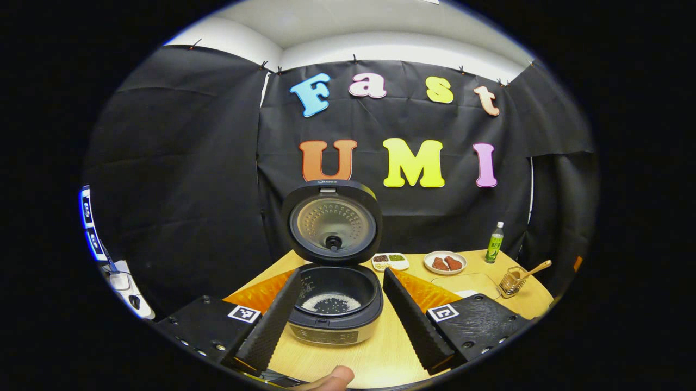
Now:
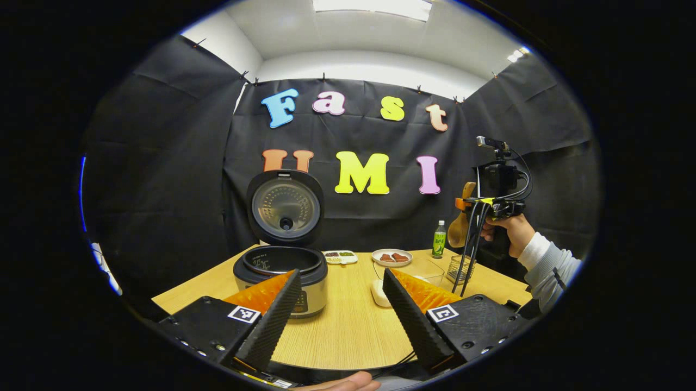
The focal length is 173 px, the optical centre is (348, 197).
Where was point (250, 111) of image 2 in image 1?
[279, 101]
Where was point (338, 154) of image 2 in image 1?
[385, 142]
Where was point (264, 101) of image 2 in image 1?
[293, 89]
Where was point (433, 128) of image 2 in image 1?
[485, 112]
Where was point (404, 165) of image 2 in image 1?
[459, 153]
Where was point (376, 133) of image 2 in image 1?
[425, 118]
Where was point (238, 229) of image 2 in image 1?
[279, 229]
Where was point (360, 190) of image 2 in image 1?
[412, 183]
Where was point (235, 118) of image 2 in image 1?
[264, 110]
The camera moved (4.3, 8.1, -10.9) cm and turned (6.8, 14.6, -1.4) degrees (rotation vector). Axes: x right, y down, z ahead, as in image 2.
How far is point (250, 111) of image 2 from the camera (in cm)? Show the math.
In image 1: (279, 101)
Lens distortion: too large to triangulate
Depth by eye ~ 96.0 cm
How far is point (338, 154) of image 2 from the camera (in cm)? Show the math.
In image 1: (385, 142)
Lens distortion: too large to triangulate
Depth by eye ~ 106.9 cm
